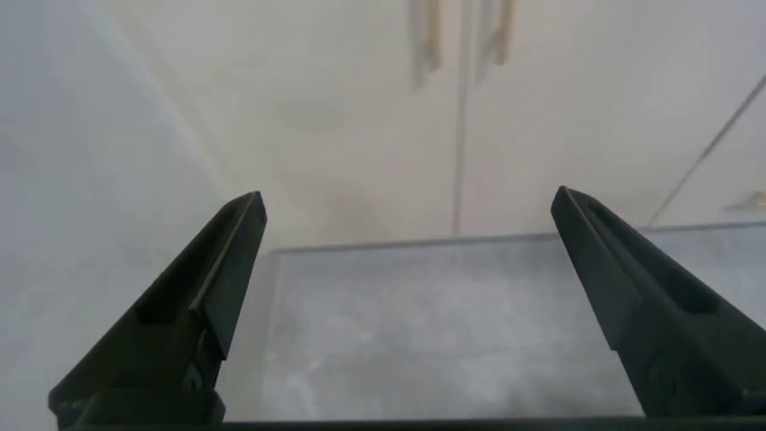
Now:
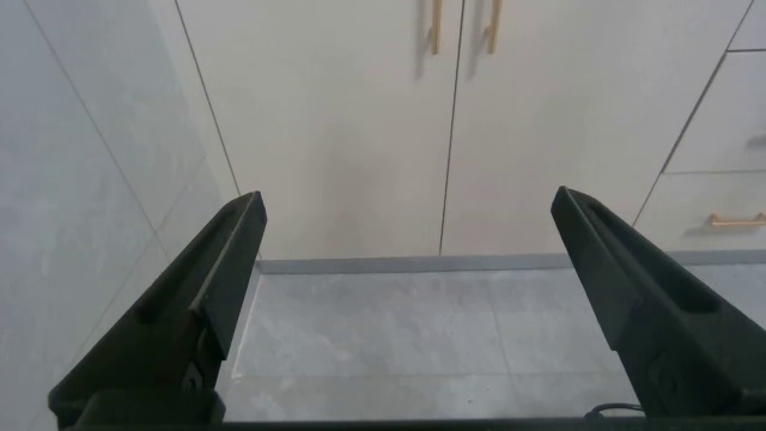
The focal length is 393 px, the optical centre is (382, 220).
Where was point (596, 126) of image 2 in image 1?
[629, 118]
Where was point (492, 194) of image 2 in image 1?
[509, 185]
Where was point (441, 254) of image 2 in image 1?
[457, 236]
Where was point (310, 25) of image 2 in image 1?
[290, 43]
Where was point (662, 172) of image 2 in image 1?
[705, 157]
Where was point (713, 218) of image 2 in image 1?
[759, 196]
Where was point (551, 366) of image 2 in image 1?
[566, 345]
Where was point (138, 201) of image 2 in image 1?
[144, 252]
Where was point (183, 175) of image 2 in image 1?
[186, 202]
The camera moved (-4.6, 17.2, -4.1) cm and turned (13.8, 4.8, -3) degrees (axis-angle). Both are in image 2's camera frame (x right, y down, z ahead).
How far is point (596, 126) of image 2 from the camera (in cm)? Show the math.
Same point in image 1: (629, 118)
Lens distortion: small
With the camera's turn undone = (629, 118) rotated by (-13.8, -4.8, 3) degrees = (581, 228)
Parallax in y = 228 - 126 = 102 px
Pixels from centre = 228 - 220 = 8 px
Depth = (focal length * move down - pixels from centre * move ahead) / parallax = (393 * 17.2 - 8 * (-4.1)) / 102 = (6759.6 - (-32.8)) / 102 = 6792.4 / 102 = 66.6 cm
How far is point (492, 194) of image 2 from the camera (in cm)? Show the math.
Same point in image 1: (509, 185)
Lens distortion: small
With the camera's turn undone = (509, 185) rotated by (-13.8, -4.8, 3) degrees = (474, 286)
Parallax in y = 286 - 194 = 92 px
Pixels from centre = 286 - 220 = 66 px
Depth = (focal length * move down - pixels from centre * move ahead) / parallax = (393 * 17.2 - 66 * (-4.1)) / 92 = (6759.6 - (-270.6)) / 92 = 7030.2 / 92 = 76.4 cm
